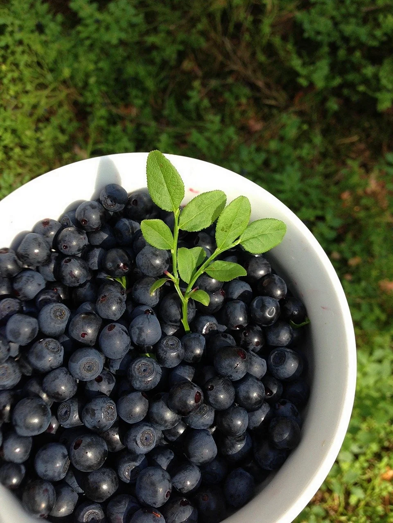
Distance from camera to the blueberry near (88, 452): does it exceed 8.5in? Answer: No
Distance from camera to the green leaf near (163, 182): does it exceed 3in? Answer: Yes
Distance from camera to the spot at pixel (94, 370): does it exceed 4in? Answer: Yes
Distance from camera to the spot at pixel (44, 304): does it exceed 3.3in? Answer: Yes
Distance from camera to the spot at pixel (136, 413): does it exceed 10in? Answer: No
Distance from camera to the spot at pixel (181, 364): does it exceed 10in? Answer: No
